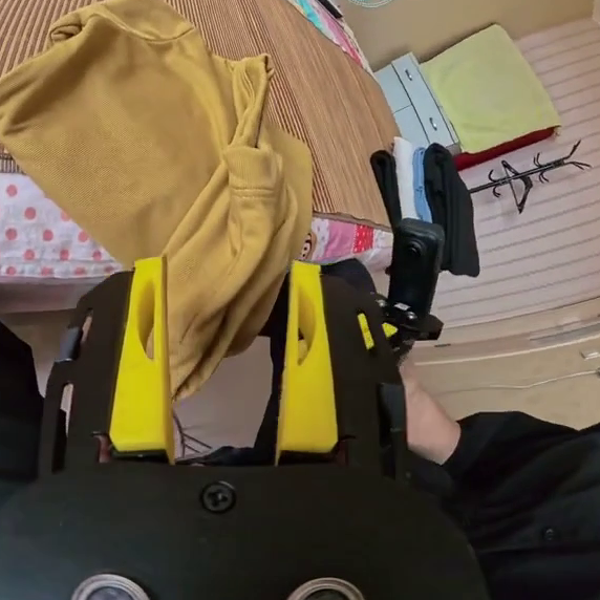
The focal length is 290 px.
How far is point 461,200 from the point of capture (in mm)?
927

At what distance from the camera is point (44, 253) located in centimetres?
20.7

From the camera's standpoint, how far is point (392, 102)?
8.122 ft

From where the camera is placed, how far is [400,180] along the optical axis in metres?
0.958

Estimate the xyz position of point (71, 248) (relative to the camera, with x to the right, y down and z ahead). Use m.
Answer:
(-0.221, -0.048, 0.228)

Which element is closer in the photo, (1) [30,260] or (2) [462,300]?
(1) [30,260]

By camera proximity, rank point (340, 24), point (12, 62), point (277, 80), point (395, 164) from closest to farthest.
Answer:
point (12, 62) → point (277, 80) → point (395, 164) → point (340, 24)

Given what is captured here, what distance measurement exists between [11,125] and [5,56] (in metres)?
0.123

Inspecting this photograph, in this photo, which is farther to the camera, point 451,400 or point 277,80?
point 451,400

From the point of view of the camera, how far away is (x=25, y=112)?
144mm

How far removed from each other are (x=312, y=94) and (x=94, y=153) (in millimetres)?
740

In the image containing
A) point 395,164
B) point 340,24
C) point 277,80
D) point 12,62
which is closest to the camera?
point 12,62

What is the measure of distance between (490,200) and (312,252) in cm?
307.9

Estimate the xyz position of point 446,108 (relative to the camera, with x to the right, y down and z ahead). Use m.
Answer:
(1.551, -1.784, 2.401)

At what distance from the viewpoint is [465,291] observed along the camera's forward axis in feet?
10.402

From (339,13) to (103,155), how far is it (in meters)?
2.201

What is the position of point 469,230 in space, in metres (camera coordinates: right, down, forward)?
(0.618, -0.228, 0.973)

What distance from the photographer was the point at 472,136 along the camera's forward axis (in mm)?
2363

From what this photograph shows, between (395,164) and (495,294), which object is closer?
(395,164)

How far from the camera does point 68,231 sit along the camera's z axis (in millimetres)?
218

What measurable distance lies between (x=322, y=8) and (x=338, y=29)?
0.602 feet

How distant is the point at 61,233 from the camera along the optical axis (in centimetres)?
21.3

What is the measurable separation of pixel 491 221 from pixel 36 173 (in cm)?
360.0
